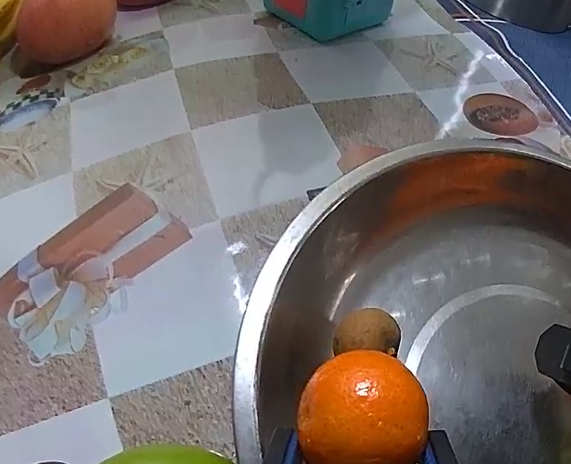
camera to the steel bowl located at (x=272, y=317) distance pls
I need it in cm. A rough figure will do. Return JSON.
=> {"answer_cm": 15}
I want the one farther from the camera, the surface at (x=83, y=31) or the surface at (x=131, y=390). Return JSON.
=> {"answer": "surface at (x=83, y=31)"}
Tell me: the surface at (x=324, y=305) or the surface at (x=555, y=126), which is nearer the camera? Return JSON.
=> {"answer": "surface at (x=324, y=305)"}
